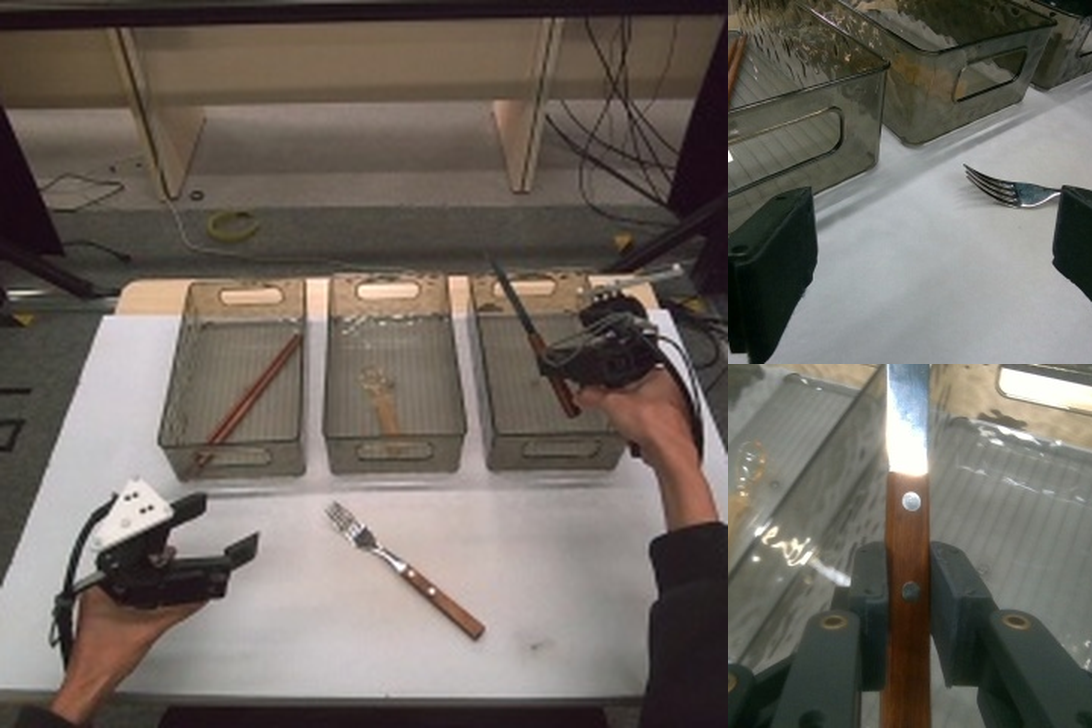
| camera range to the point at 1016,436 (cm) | 27.8 |
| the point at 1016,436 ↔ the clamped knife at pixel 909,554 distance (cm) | 22.6 |
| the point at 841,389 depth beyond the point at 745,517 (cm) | 6.4 |
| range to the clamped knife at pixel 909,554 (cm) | 9.0 |
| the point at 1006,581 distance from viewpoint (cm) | 22.5 |
